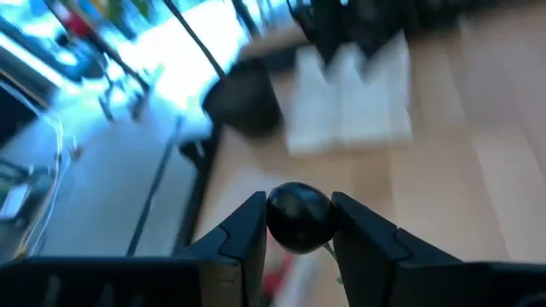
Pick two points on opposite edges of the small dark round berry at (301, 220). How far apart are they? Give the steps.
Actual span ~ 2.5 cm
Endpoints: (301, 182), (301, 253)
Span in the image = 253 - 182 = 71 px
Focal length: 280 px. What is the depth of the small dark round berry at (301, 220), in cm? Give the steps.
Depth = focal length * actual span / span in the image = 280 * 2.5 / 71 = 9.9 cm
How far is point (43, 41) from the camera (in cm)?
349.2
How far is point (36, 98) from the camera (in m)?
3.483
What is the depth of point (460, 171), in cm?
30.3
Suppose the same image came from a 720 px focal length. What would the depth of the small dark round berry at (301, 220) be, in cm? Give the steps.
Depth = focal length * actual span / span in the image = 720 * 2.5 / 71 = 25.4 cm
